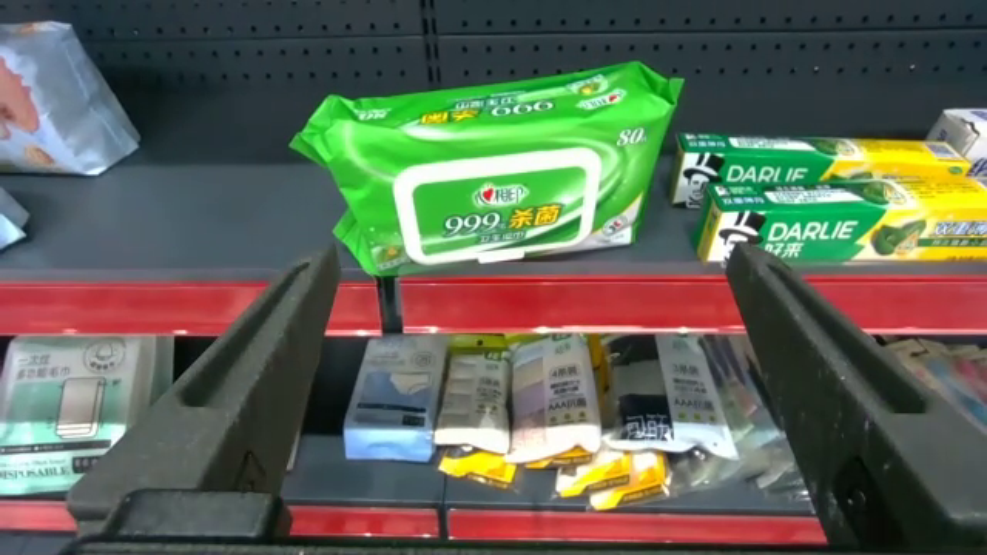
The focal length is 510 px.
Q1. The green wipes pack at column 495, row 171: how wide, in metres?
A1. 0.110 m

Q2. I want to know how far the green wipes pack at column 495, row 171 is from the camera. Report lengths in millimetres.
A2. 292 mm

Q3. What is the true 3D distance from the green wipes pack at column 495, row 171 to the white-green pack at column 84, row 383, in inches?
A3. 27.4 in

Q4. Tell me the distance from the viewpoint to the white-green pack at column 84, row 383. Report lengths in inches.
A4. 26.6 in

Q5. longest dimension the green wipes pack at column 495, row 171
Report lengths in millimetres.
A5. 188 mm

